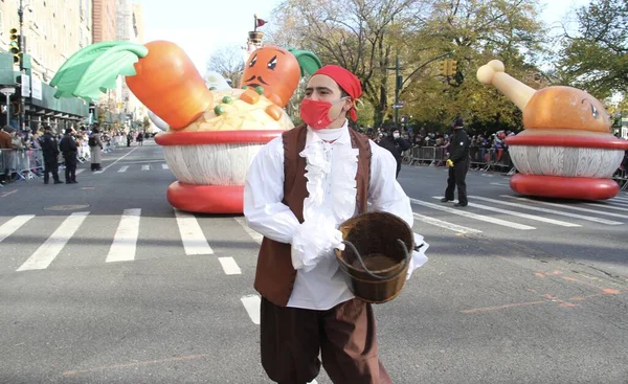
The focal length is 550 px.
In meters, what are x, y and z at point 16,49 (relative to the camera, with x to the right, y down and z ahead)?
(-10.32, -4.93, 19.00)

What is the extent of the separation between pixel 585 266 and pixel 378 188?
468cm

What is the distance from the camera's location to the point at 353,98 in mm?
2674

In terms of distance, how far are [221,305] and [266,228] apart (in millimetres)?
2607

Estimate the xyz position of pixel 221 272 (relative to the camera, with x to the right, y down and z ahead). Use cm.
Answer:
(-99, 87, 589)

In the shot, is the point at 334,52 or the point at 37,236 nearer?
the point at 37,236

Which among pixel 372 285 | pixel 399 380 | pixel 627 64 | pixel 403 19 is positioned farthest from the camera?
pixel 403 19

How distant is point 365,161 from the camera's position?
2.63 metres

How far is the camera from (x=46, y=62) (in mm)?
42438

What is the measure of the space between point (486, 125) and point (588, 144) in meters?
22.3

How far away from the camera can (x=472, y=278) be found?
5.72 m

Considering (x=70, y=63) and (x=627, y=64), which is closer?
(x=70, y=63)

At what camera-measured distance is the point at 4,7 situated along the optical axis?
29.7 meters

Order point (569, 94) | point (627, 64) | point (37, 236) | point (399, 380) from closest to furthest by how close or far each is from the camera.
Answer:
point (399, 380) < point (37, 236) < point (569, 94) < point (627, 64)

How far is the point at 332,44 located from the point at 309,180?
35576 millimetres

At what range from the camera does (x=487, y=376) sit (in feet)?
11.4

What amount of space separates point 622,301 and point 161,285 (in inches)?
171

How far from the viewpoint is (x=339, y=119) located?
2627 millimetres

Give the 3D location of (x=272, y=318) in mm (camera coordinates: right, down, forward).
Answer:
(-196, 601, 2604)

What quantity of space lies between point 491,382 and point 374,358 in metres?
1.27

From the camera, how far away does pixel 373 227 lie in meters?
2.57

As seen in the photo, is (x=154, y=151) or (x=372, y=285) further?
(x=154, y=151)

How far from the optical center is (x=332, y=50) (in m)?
35.8
